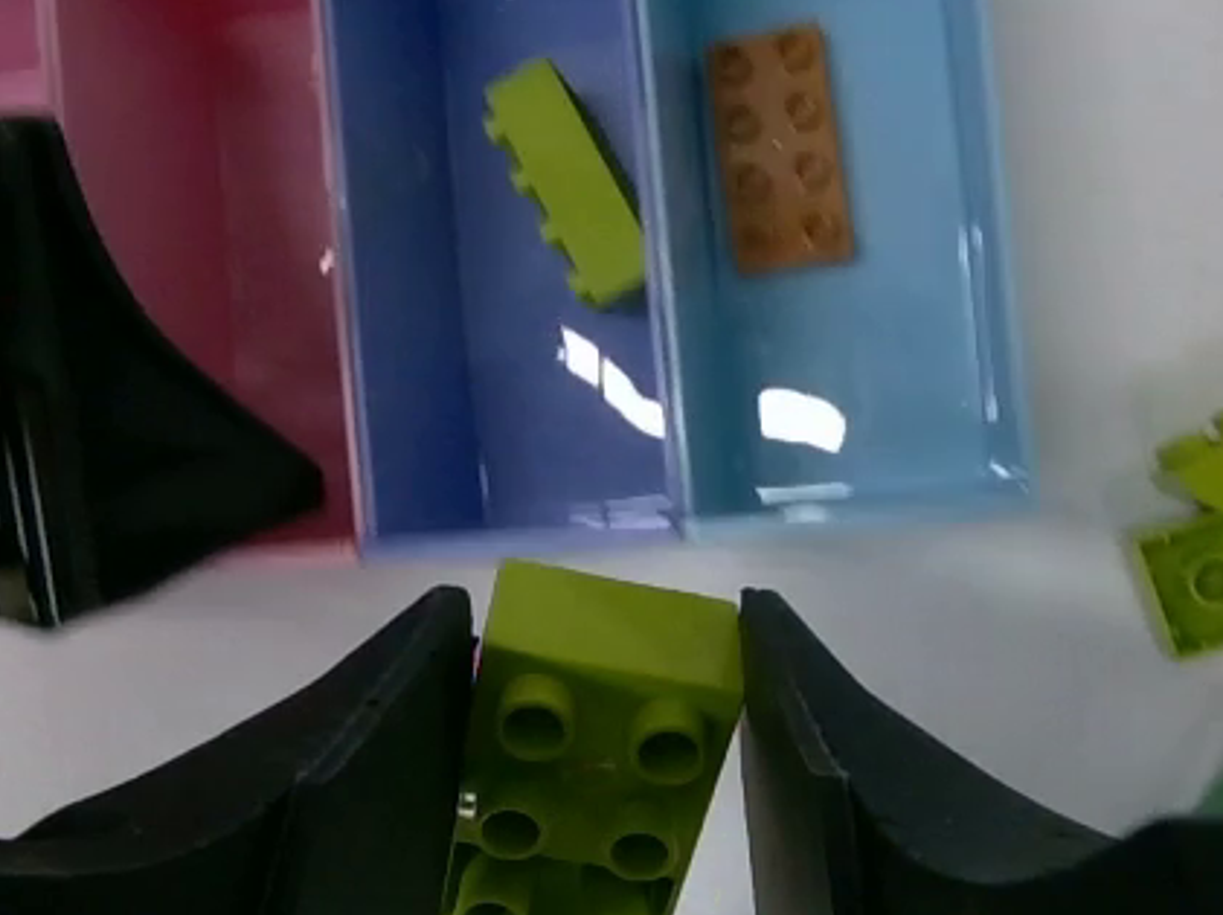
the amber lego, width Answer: 3.2 cm
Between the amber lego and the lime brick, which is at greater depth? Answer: The amber lego
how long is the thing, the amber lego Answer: 6.5 cm
